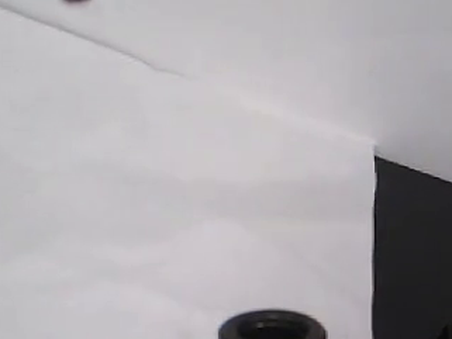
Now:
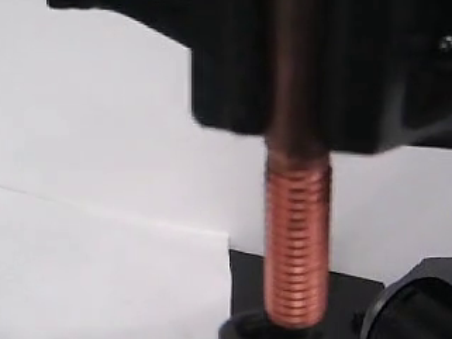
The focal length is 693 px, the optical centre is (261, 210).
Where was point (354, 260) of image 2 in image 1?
out of view
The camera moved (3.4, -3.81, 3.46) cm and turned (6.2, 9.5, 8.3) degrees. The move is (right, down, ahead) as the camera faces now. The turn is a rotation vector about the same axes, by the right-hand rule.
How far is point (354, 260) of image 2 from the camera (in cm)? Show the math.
In image 1: out of view, so can't triangulate
Estimated depth ≈ 79.9 cm
